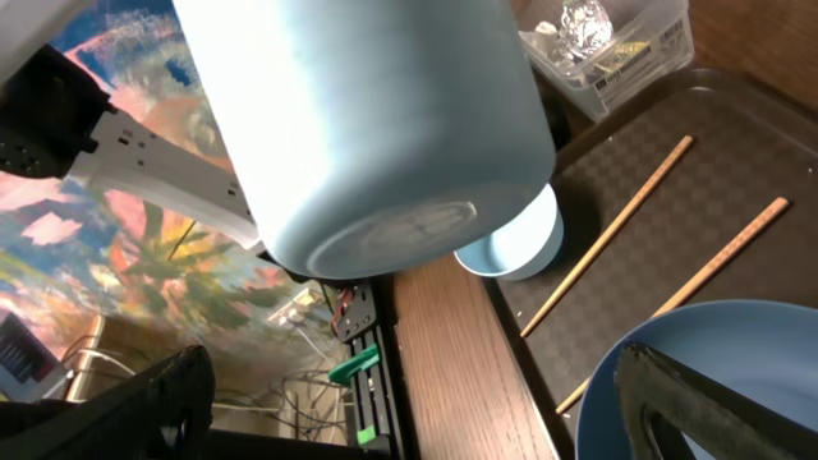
Tell me whether the deep round blue plate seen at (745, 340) is left or right of the end effector. Answer in JSON.
Answer:
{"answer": "right"}
Tell me whether the brown tray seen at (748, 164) is left or right of the end effector. Answer in JSON.
Answer:
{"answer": "right"}
